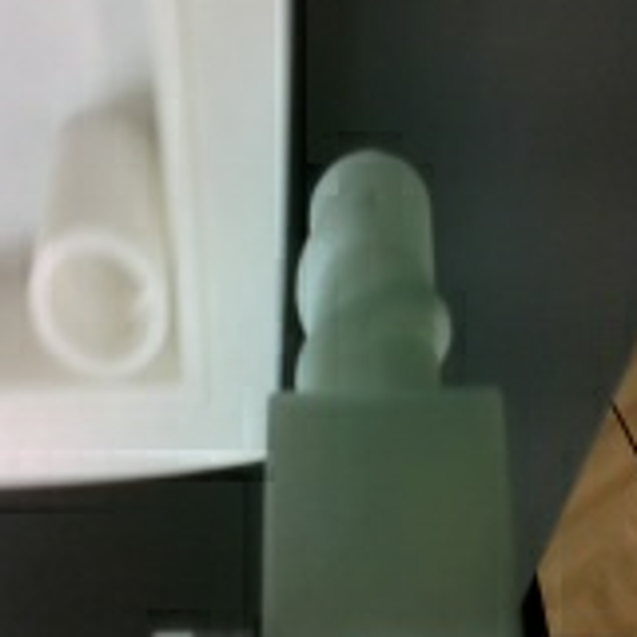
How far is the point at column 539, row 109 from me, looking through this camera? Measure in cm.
19.0 cm.

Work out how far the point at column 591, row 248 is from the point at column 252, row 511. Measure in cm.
14.4 cm.

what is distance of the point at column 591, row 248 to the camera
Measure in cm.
22.1 cm.

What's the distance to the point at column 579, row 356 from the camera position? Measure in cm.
24.9 cm.

